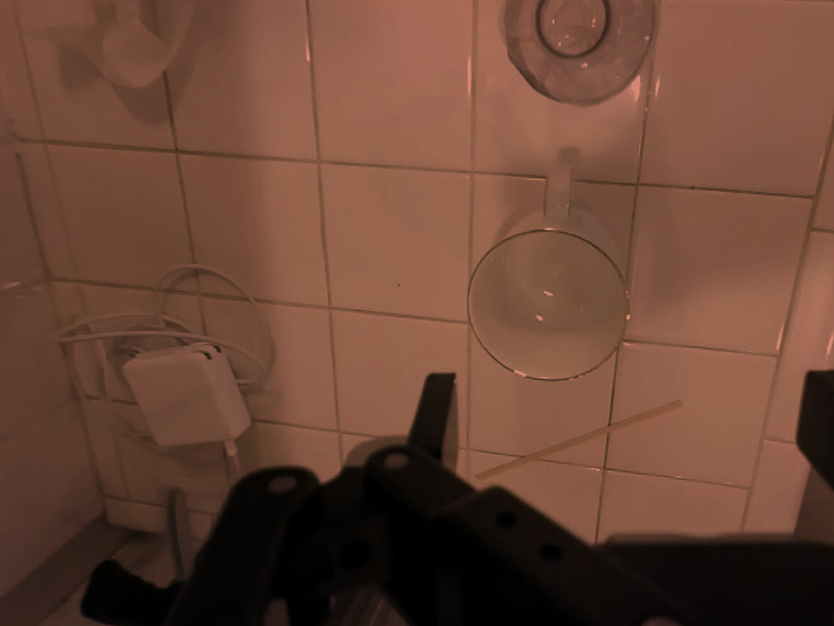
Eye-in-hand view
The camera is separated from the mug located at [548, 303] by 384 mm.
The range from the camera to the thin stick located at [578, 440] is 494 mm.
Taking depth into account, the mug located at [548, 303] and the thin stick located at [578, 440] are 154 mm apart.
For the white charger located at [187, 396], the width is 81 mm.
